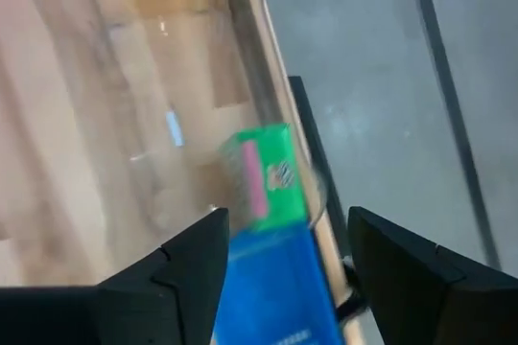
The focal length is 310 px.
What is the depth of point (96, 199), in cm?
31.3
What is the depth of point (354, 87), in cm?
130.5
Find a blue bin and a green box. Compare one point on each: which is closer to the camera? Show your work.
Blue bin: at (277, 306), depth ~ 35.3 cm
Green box: at (258, 151), depth ~ 22.2 cm
Compare the depths: 22.2 < 35.3
Closer to the camera: green box
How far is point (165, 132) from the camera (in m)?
0.33
